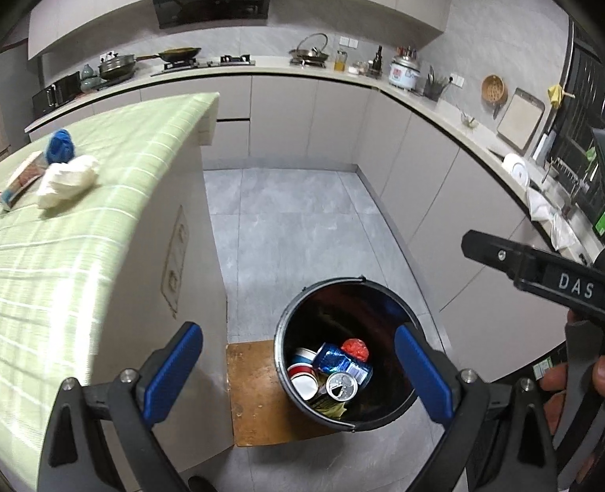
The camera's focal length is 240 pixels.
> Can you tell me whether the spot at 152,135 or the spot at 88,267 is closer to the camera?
The spot at 88,267
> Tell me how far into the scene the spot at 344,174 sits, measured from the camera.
189.5 centimetres
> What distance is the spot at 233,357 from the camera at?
49.1 centimetres
